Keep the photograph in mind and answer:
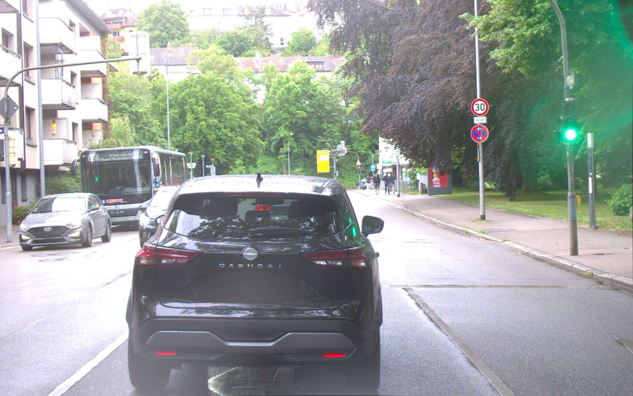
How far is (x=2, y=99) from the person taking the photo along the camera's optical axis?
1678 inches

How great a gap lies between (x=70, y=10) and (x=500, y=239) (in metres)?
31.4

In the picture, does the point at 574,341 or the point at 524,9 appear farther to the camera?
the point at 524,9

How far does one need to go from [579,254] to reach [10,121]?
87.4ft

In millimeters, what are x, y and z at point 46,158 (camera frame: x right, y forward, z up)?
(-11924, 50363, 1565)

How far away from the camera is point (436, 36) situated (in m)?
48.7

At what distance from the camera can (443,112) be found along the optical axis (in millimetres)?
50275

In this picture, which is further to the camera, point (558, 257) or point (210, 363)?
point (558, 257)

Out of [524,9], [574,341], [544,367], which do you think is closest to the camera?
[544,367]

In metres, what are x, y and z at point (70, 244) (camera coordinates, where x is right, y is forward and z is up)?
(-6.32, 29.29, -1.29)

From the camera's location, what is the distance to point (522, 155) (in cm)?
5448

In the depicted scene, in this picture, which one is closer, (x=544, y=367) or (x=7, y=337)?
(x=544, y=367)

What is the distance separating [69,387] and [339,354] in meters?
2.30

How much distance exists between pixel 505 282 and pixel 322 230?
10884 mm

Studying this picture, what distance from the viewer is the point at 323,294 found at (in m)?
7.48

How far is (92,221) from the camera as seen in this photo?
29375 mm

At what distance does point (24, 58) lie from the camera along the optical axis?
4121cm

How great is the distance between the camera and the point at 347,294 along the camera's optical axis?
24.4 feet

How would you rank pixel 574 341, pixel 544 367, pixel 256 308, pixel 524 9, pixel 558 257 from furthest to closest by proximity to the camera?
pixel 524 9
pixel 558 257
pixel 574 341
pixel 544 367
pixel 256 308

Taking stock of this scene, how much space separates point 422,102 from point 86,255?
99.6ft

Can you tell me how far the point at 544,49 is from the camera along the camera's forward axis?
30.9 metres

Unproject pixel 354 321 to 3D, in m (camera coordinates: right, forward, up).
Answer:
(0.27, 7.49, -0.84)

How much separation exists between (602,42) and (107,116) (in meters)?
36.9
